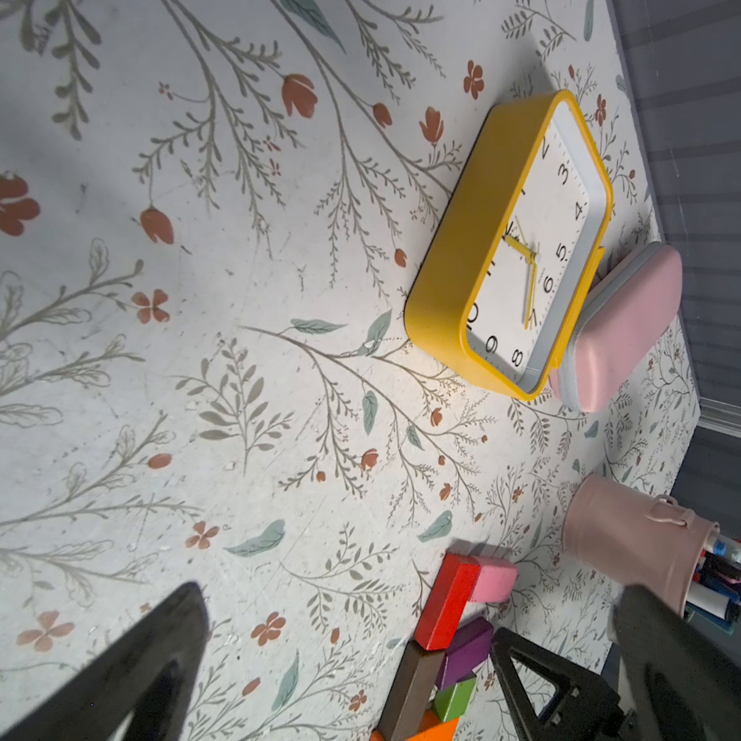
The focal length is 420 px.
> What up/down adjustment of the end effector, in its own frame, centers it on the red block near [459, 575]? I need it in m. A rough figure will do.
0.16 meters down.
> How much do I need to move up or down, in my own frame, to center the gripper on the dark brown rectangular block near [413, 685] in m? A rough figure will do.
0.22 meters down.
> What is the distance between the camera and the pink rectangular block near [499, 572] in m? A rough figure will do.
~0.33 meters.
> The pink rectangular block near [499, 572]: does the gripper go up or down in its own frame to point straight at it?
Down.
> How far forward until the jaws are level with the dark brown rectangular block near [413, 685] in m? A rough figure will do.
~0.10 meters.
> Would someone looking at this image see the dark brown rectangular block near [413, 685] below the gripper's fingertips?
Yes.
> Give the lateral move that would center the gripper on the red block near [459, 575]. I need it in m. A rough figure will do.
0.03 meters right.
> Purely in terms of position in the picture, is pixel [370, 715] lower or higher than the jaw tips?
Lower.
